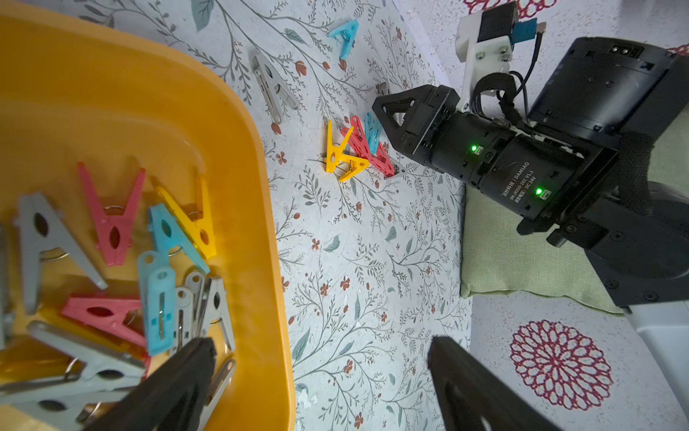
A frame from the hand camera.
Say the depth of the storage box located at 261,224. 15.3 cm
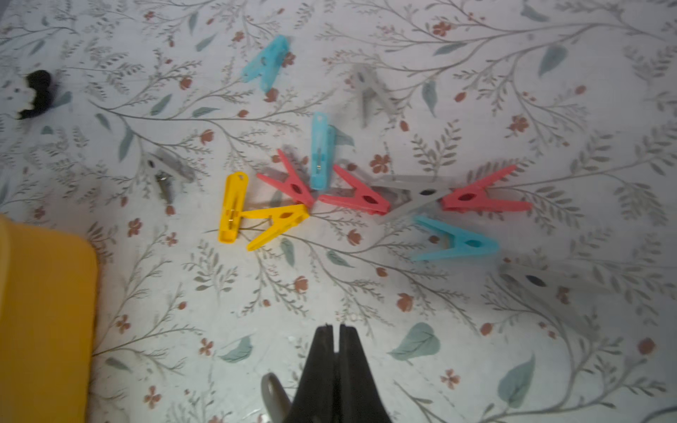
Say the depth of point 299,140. 21.6 cm
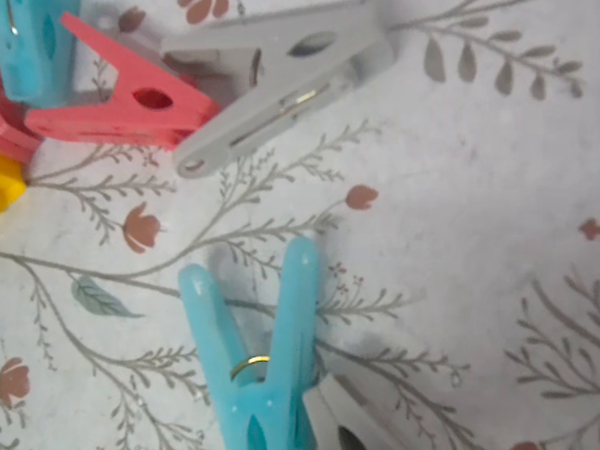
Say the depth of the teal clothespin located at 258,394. 11.0 cm
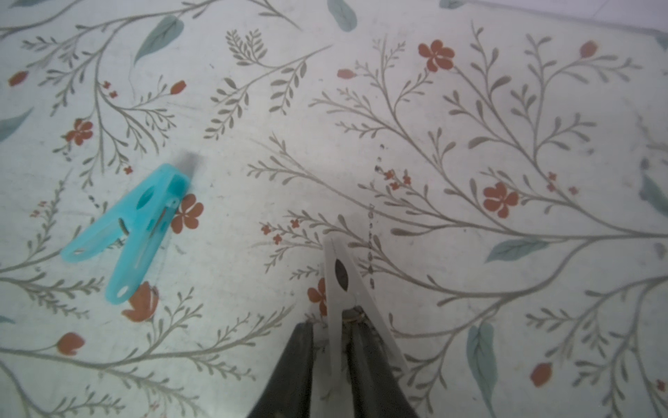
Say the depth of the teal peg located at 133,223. 9.8 cm
